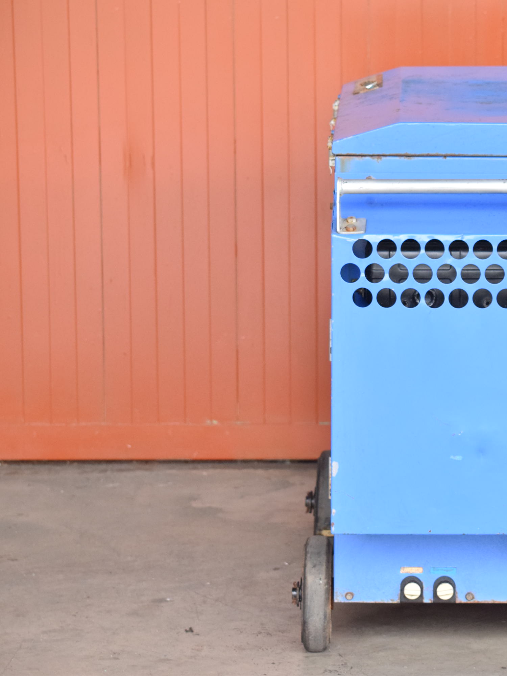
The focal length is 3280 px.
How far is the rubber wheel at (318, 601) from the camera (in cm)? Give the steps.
Edges: (317, 535), (316, 652)
Physical size ≈ 20.1 cm
Apparent size = sqrt((317 - 316)^2 + (652 - 535)^2) = 117 px
Depth = focal length * physical size / apparent size = 3280 * 20.1 / 117 = 563.5 cm
